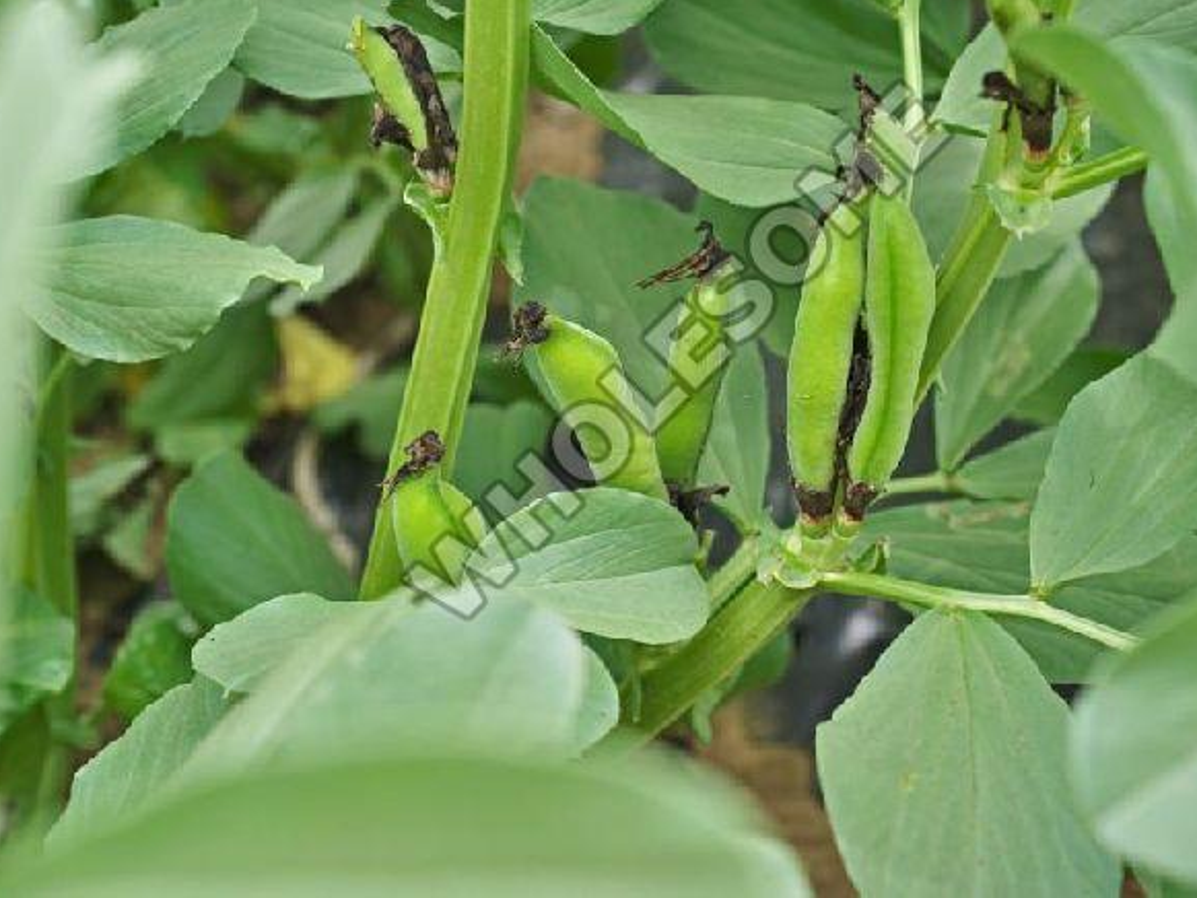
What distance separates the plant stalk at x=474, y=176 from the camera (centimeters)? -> 52.7 cm
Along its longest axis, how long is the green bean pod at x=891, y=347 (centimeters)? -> 6.0 cm
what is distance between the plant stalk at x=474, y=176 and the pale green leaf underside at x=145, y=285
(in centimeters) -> 7.4 cm
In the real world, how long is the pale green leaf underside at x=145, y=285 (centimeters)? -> 6.1 cm
